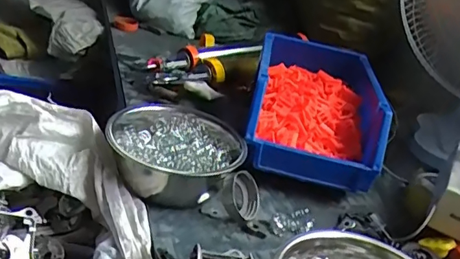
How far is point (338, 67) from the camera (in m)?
0.711
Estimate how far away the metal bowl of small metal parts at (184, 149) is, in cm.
65.3
